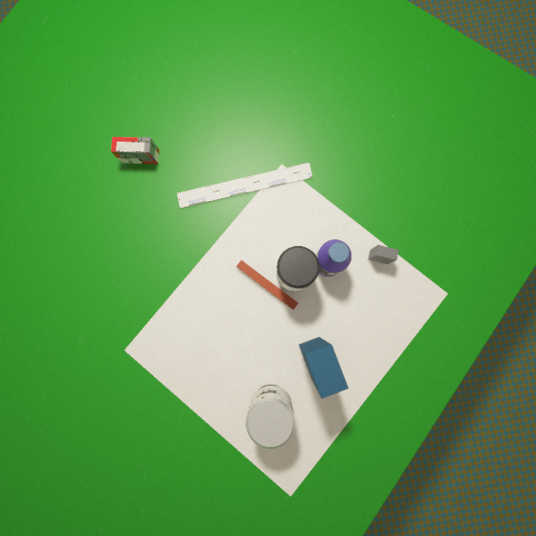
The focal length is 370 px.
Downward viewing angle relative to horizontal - 83°
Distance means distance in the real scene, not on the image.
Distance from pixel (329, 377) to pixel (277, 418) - 11 cm
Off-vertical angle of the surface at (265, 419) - 90°
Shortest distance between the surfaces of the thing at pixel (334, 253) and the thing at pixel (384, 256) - 5 cm
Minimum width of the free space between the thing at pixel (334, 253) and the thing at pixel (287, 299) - 7 cm
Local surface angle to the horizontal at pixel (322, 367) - 0°
